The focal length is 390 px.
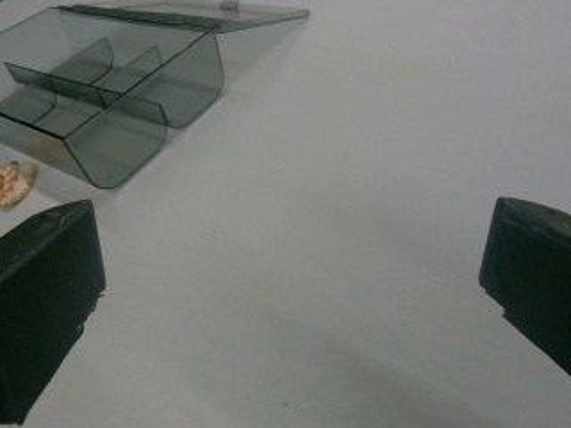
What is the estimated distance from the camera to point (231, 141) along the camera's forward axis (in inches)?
9.34

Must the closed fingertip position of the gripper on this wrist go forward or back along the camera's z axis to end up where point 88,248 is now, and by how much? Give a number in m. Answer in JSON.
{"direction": "back", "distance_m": 0.032}

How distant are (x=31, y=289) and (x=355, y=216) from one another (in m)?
0.148

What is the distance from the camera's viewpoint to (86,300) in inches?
3.12

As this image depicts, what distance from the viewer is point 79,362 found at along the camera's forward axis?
0.152 meters

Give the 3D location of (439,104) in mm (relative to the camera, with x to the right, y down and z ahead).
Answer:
(94, -67, 241)

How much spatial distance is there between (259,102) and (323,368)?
0.594 ft

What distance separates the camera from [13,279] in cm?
5.9

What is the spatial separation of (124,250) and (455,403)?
0.155 m

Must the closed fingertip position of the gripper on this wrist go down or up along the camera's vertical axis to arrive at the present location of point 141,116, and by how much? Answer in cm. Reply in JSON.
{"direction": "up", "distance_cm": 6.2}

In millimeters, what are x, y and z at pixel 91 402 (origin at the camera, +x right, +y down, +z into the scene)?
(-73, 71, 141)

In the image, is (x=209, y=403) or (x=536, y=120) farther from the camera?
(x=536, y=120)

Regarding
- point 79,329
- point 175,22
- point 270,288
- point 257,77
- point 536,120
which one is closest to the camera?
point 79,329

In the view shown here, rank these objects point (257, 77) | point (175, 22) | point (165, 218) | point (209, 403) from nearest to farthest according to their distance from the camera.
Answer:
point (209, 403), point (165, 218), point (175, 22), point (257, 77)

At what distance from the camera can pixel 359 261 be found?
0.172m

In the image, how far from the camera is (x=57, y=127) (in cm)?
26.8

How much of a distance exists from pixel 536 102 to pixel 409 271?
0.146 meters

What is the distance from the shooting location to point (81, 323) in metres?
0.077

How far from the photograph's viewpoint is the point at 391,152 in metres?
0.217

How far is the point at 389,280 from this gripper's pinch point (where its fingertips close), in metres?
0.069

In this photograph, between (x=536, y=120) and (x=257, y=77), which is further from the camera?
(x=257, y=77)

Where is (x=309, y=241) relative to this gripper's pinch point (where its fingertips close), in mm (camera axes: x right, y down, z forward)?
(9, 6, 69)

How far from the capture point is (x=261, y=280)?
17.0 centimetres

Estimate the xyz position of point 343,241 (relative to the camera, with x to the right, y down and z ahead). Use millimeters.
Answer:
(26, 13, 180)

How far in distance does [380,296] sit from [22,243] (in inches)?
5.11

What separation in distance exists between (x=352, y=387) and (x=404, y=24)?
0.285m
